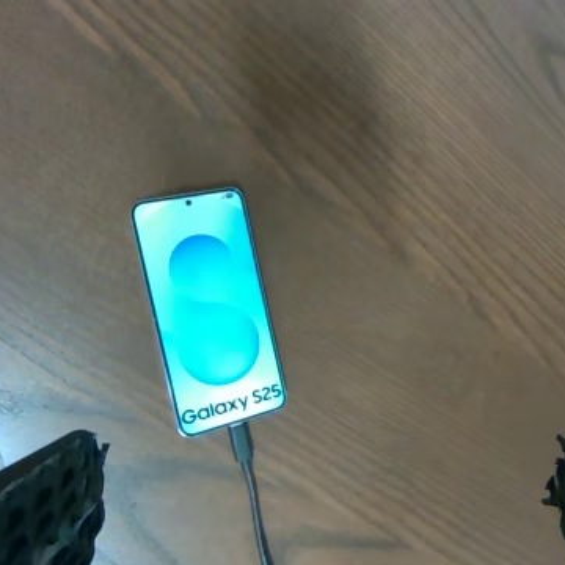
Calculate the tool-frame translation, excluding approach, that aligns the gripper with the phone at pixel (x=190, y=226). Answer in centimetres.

8.4 centimeters to the left, 3.3 centimeters down

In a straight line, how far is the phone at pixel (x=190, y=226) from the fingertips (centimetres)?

24.1 centimeters

